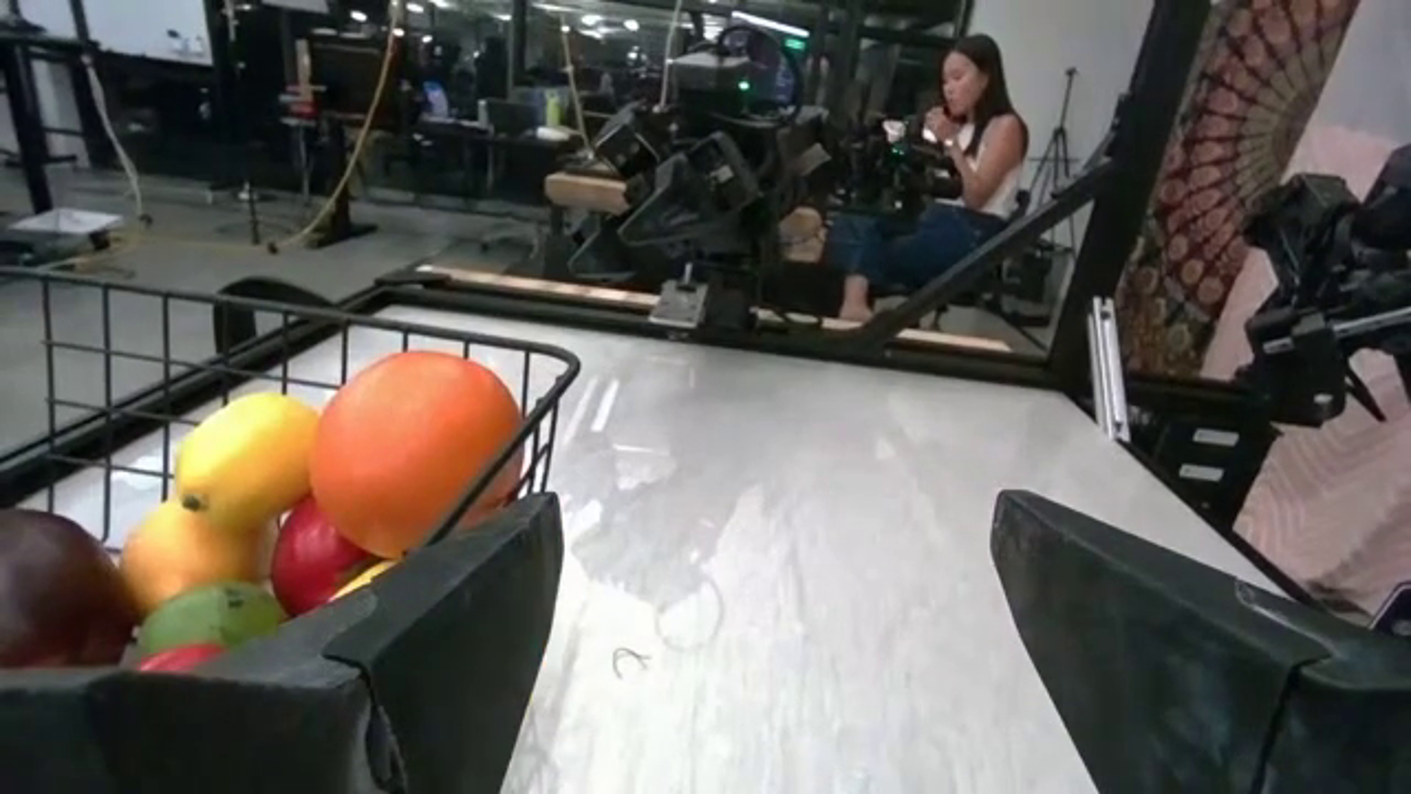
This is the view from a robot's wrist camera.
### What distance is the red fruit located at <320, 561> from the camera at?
26.3 centimeters

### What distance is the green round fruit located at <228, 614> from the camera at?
22.7 centimeters

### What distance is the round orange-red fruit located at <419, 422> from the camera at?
23.7 centimeters

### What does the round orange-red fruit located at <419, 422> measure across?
7.1 centimeters

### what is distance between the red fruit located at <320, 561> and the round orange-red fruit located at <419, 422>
7.6 centimeters

